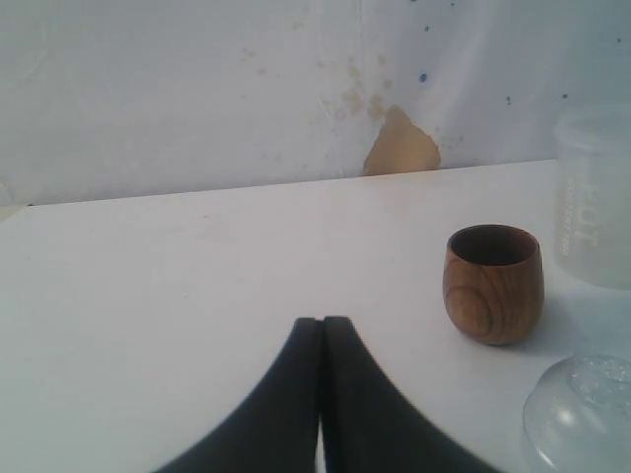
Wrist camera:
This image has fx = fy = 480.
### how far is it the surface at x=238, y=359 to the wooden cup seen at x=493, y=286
0.206 m

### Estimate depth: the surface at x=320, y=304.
0.449 m

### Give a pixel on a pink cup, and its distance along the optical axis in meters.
no pink cup in view

